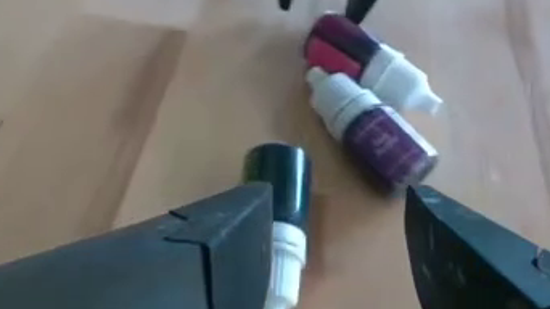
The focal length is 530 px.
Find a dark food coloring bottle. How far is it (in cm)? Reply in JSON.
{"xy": [367, 124], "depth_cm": 15.3}
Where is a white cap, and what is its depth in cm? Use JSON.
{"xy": [288, 235], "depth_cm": 13.0}
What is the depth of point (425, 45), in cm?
20.2
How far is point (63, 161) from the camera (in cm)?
15.2
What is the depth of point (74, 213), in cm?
14.3
